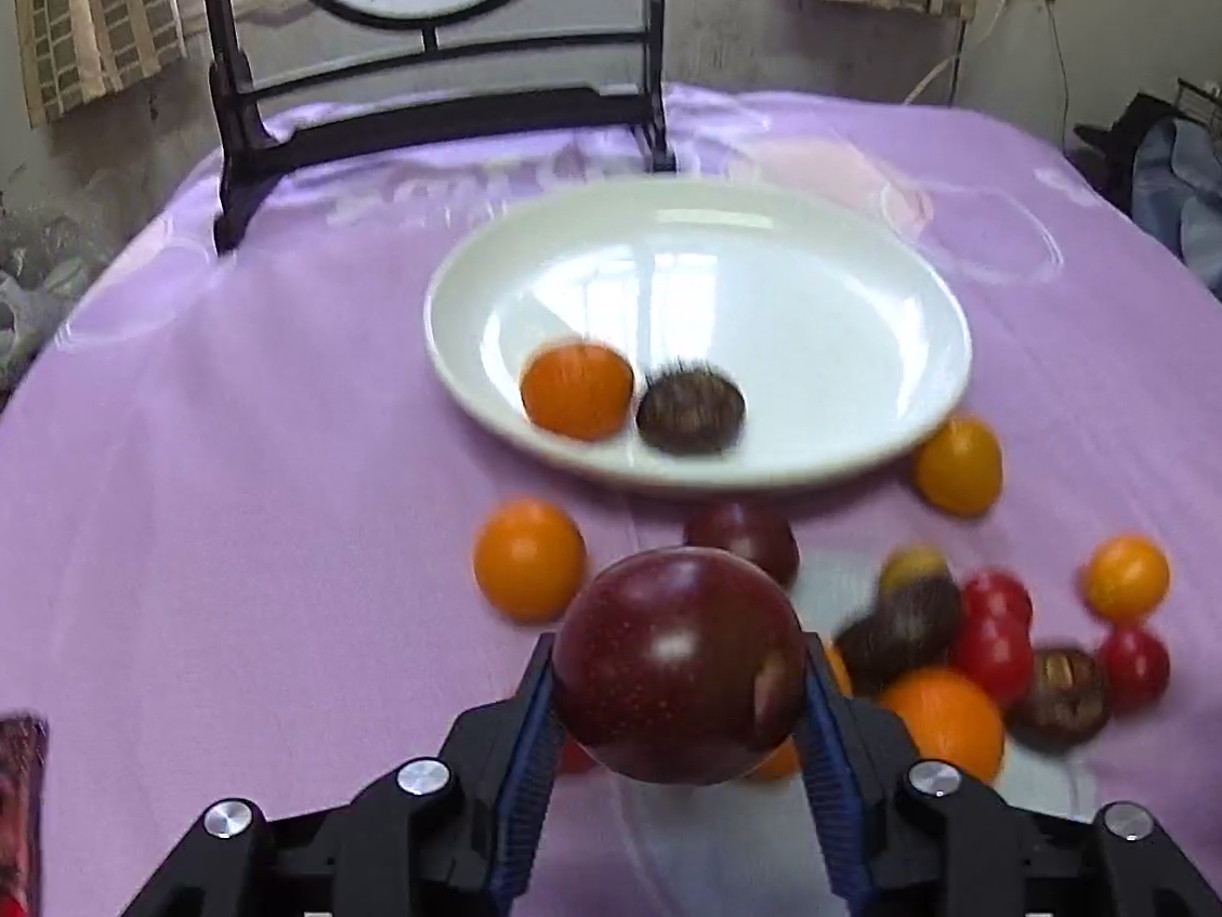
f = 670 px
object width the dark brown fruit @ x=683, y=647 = 3.9 centimetres
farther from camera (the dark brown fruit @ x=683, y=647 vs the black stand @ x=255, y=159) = the black stand
